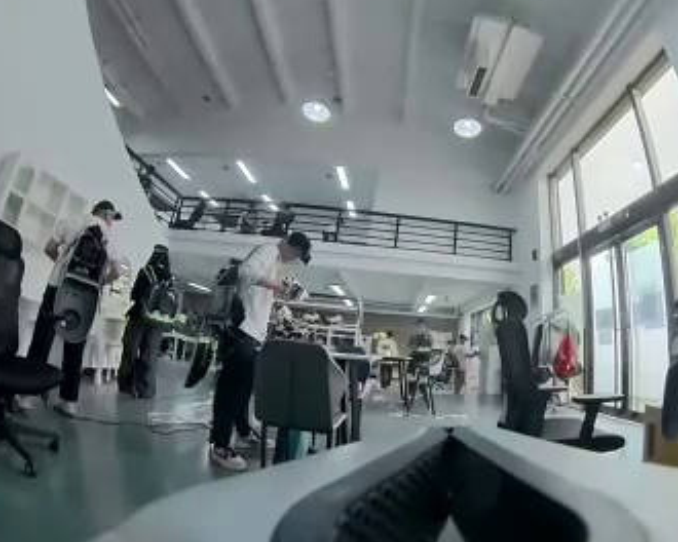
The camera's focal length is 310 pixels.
Prompt: Point (387, 284) farther than point (635, 384) by (m)? Round it. Just the number.
Response: 4.2

Prompt: Which one is more in the foreground, point (576, 165) or point (227, 95)?
Response: point (576, 165)

Prompt: How far is point (660, 255) from where the picture was taken (m)? Round it. Just the number.
Response: 2.1

Prompt: Next: point (652, 354) or point (442, 194), which is closer to the camera?
Response: point (652, 354)

Prompt: Say how far point (635, 384) is from point (442, 194). (Unit: m) Round it. Just the number.
Response: 5.1

Prompt: How far apart are point (652, 354) and point (227, 95) in real space, point to point (m)? Round it. Just the number.
Response: 9.1

